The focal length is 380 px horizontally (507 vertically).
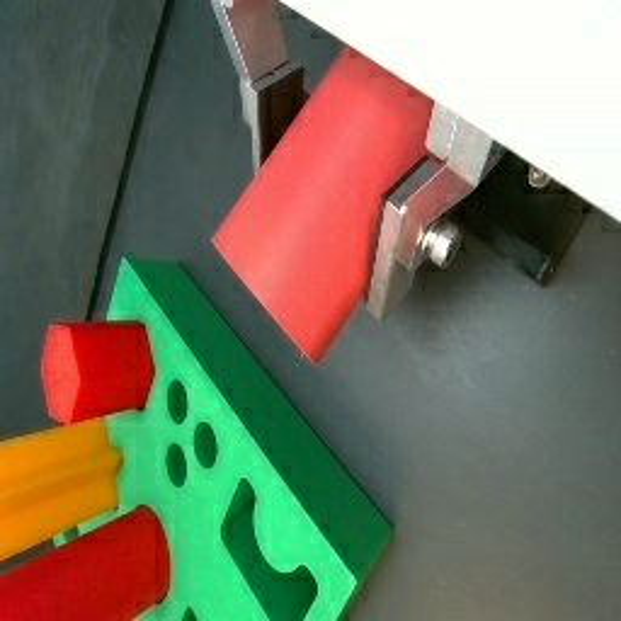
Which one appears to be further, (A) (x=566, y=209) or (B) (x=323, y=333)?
(A) (x=566, y=209)

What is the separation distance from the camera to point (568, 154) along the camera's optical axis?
6.3 centimetres

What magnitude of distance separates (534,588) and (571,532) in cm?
2.8

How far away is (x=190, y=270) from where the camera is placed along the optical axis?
1.031ft

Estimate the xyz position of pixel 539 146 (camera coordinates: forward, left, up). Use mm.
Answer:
(66, -41, 22)

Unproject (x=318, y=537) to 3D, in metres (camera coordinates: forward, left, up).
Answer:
(0.188, -0.008, -0.084)

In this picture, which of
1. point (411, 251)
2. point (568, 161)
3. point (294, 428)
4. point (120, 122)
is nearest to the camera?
point (568, 161)

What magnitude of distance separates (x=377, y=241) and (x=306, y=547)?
12.9cm

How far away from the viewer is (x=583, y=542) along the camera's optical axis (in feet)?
0.555

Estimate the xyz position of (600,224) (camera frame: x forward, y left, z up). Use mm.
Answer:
(164, -130, 29)

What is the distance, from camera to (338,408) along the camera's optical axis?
0.781ft

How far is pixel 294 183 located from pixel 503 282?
122mm

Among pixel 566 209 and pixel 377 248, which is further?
pixel 566 209

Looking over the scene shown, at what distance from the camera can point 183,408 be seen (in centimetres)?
26.3

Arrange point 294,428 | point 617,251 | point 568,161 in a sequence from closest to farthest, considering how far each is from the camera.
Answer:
1. point 568,161
2. point 617,251
3. point 294,428

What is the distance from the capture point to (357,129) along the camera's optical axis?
4.91 inches

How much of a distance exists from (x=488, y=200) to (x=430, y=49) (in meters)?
0.127

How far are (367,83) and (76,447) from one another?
27.0cm

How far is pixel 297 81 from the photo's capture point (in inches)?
6.16

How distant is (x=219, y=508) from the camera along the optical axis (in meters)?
0.227

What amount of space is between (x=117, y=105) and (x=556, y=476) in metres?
0.380

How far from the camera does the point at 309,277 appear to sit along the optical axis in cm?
12.1

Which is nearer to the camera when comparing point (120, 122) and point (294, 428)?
point (294, 428)
